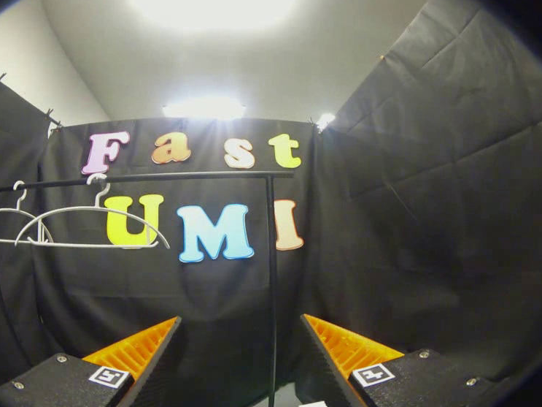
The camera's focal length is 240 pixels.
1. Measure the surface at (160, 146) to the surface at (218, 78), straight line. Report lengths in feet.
5.5 ft
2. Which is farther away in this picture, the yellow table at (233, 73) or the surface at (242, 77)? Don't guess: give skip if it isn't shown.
skip
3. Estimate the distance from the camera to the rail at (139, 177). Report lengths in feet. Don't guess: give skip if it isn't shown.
1.5 ft
